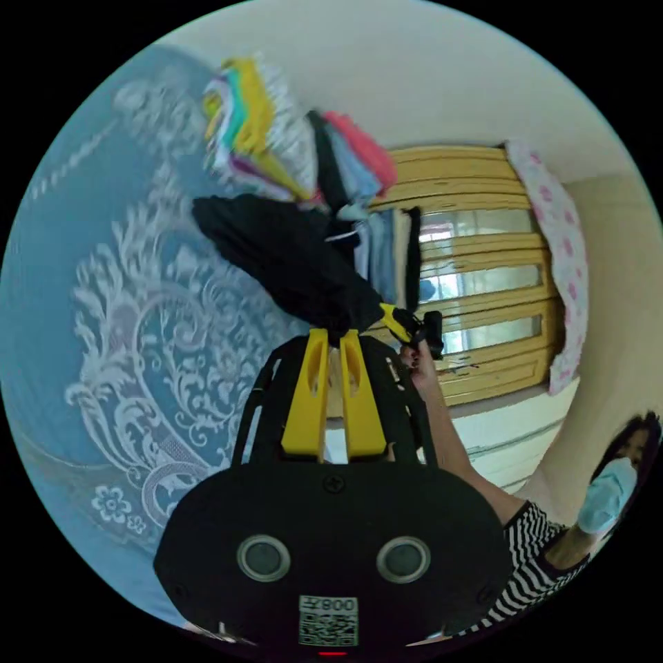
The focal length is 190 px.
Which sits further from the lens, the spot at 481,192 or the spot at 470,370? The spot at 470,370.
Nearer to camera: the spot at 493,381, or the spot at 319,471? The spot at 319,471.
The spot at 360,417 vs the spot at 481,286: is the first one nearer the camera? Yes.
